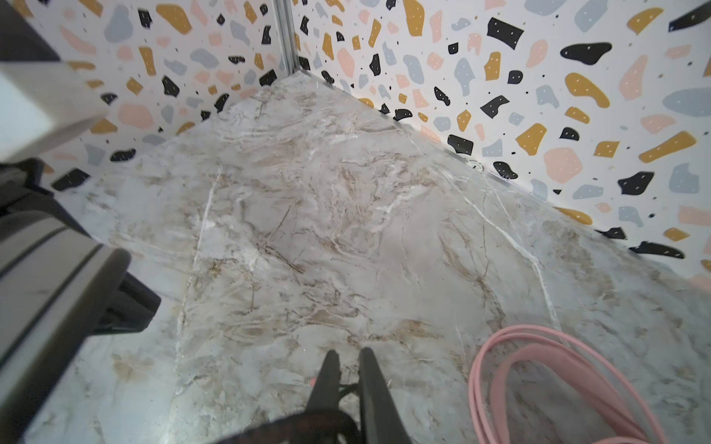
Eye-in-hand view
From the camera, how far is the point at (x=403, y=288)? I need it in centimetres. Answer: I'd estimate 36.5 centimetres.
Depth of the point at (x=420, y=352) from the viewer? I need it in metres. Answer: Close to 0.321 metres.
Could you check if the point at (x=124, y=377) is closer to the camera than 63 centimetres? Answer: Yes.
